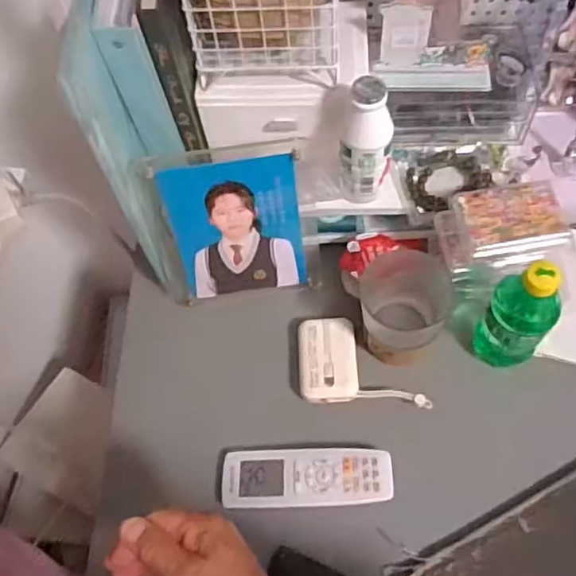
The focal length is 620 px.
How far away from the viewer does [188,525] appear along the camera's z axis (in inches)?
16.56

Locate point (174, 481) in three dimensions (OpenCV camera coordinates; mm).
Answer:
(-112, 194, 626)

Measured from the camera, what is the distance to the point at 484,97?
649mm

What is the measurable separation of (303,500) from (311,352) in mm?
144

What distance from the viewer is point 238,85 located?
0.594 metres

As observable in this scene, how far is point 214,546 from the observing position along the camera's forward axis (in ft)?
1.339

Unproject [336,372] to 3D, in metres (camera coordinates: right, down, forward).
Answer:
(0.050, 0.086, 0.628)

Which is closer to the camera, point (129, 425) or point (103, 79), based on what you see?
point (103, 79)

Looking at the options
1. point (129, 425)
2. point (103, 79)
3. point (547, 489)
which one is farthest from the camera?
point (129, 425)

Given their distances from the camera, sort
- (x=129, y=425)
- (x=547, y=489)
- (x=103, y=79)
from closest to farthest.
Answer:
(x=103, y=79) → (x=547, y=489) → (x=129, y=425)

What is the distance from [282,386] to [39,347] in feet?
1.448

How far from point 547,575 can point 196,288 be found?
44.2 centimetres

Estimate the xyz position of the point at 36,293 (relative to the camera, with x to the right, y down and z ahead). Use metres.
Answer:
(-0.365, 0.009, 0.914)

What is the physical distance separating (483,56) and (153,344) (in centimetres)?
45.5

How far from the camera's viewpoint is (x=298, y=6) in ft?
1.691

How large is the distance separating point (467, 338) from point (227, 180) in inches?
12.02

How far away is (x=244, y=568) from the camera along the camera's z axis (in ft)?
1.308

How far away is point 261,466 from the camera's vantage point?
59.9cm

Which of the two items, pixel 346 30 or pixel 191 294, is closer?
pixel 346 30

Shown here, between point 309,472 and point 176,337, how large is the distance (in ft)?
0.674

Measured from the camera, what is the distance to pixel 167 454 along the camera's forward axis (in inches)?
24.98

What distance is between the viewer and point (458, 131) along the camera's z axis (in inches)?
26.69

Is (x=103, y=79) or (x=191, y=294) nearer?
(x=103, y=79)
